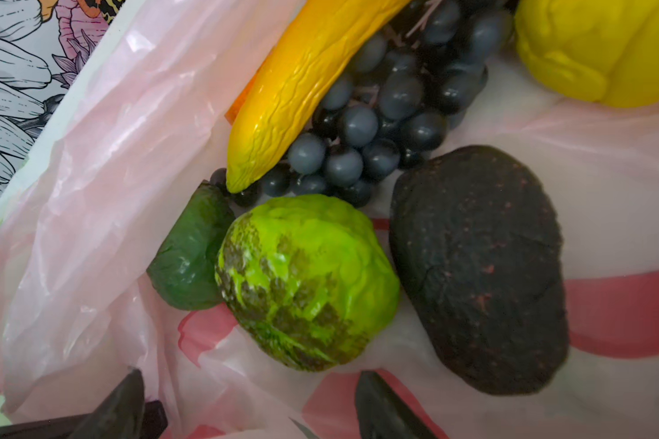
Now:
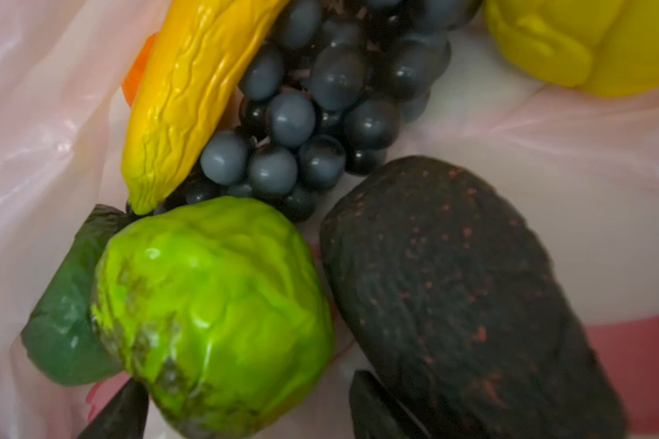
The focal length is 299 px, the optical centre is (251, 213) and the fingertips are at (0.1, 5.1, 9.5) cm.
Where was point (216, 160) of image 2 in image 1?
[301, 155]
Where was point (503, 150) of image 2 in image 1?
[529, 144]
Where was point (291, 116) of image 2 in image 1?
[360, 123]
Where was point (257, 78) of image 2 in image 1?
[334, 94]
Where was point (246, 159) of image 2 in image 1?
[324, 155]
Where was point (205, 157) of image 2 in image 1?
[292, 153]
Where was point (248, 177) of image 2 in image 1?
[325, 170]
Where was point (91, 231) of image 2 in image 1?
[203, 194]
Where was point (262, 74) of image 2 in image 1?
[337, 90]
